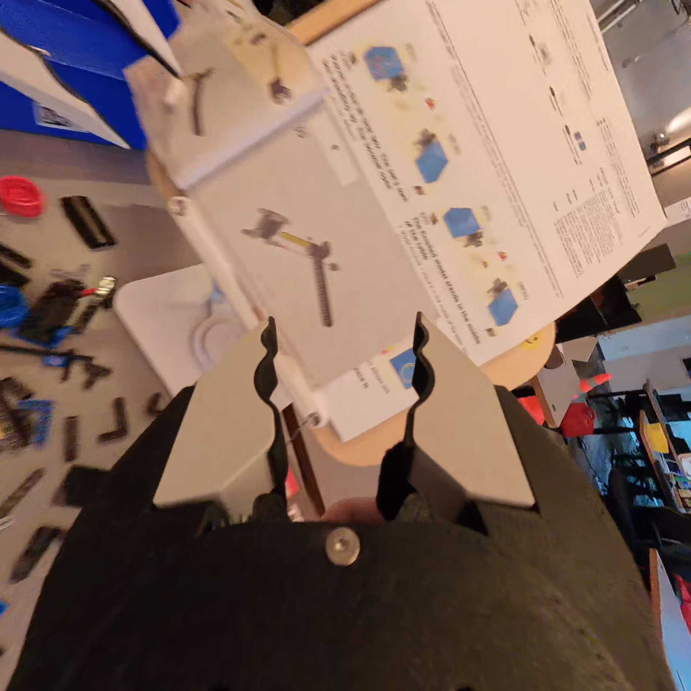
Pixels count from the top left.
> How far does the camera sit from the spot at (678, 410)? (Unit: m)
4.327 m
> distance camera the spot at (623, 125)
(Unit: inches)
11.6 in
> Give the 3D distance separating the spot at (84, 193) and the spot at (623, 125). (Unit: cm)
58.0 cm
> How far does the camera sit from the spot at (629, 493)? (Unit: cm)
272.2 cm
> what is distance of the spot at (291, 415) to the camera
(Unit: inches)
16.6 in
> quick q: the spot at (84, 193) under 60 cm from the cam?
yes
